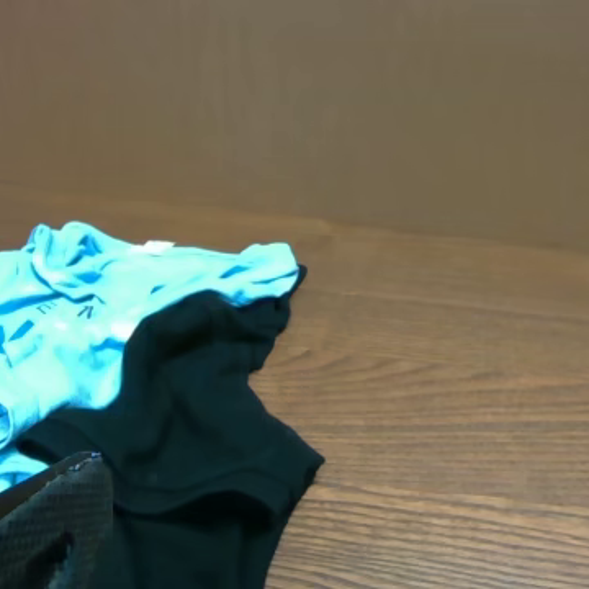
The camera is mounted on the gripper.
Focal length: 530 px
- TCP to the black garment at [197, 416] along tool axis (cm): 17.5
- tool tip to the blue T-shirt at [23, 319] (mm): 340
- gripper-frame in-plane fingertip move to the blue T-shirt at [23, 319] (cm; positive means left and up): [22.7, -9.5]
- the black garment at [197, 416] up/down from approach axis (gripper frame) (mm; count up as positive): -126
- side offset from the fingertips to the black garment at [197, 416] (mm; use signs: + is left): 99
